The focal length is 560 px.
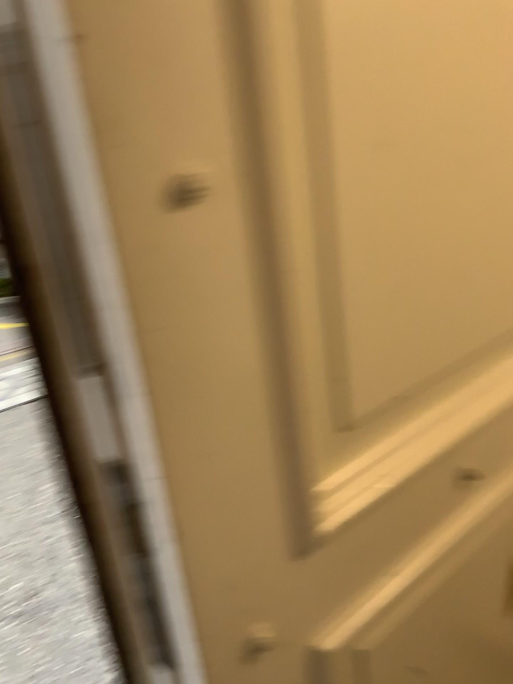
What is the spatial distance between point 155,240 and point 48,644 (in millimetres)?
2036

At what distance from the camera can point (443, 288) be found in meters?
0.57

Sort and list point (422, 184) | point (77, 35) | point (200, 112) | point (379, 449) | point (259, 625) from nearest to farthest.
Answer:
point (77, 35) < point (200, 112) < point (259, 625) < point (422, 184) < point (379, 449)

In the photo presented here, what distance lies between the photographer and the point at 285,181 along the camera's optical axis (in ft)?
1.55

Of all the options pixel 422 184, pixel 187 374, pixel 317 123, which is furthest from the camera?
pixel 422 184

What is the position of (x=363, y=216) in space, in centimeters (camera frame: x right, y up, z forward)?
(11, 12, 58)

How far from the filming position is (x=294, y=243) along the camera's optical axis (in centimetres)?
46

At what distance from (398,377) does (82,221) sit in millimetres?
404

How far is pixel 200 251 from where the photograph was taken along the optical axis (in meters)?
0.43

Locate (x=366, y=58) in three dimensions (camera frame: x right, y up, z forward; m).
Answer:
(0.11, 0.27, 0.56)

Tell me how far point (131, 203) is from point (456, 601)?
707mm

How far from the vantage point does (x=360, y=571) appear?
0.67 meters

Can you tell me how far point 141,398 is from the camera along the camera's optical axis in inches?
17.2

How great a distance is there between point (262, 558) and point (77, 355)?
0.82ft

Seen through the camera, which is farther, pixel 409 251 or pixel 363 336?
pixel 363 336

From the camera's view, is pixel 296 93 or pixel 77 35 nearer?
pixel 77 35

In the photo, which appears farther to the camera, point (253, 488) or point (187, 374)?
point (253, 488)

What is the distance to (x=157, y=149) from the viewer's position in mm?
386

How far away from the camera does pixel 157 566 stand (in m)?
0.50

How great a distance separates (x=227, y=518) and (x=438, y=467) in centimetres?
26

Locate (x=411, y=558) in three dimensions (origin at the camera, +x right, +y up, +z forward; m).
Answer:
(0.18, -0.26, 0.65)

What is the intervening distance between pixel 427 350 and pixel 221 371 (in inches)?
10.6

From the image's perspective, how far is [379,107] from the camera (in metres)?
0.58
